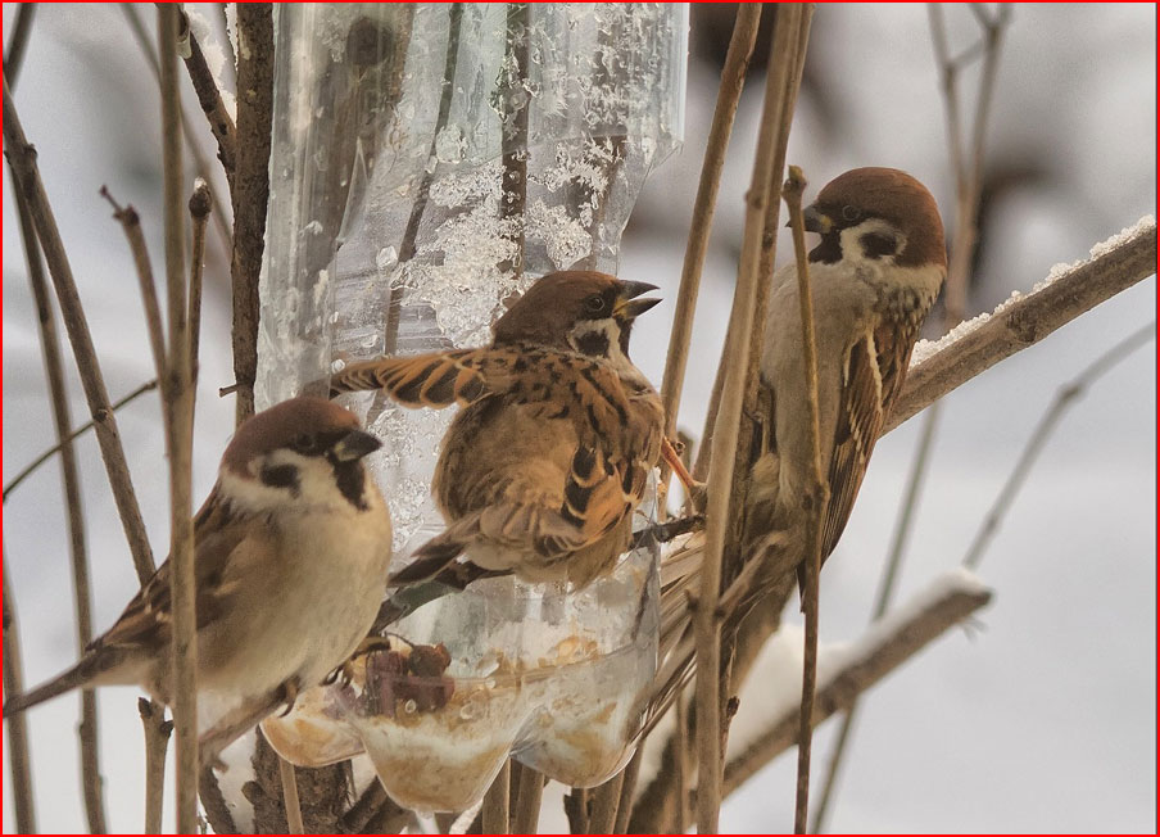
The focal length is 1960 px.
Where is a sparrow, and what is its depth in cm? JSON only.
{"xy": [851, 345], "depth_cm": 47.6}
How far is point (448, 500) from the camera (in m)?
0.389
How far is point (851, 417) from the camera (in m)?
0.472
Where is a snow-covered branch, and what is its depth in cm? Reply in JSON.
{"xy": [1027, 319], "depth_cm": 50.2}
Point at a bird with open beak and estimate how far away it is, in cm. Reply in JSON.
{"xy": [534, 435], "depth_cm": 39.3}
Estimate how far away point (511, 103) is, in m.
0.430
